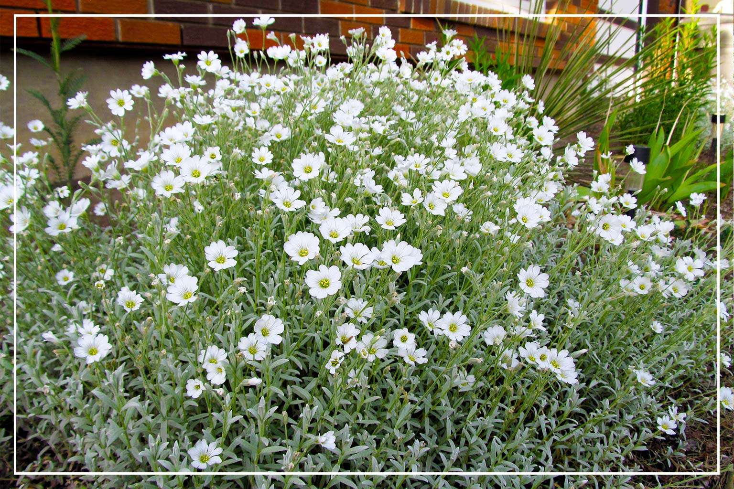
measured depth of the dark brick located at (204,36) = 1.8 m
the red brick located at (82,28) distance from lens = 1.6 m
the green leafy plant located at (676,171) depth = 1.8 m
more distant of the surface at (221,19) / the surface at (18,294) = the surface at (221,19)
depth of the surface at (92,3) = 1.6 m
depth reading for the surface at (84,64) = 1.7 m
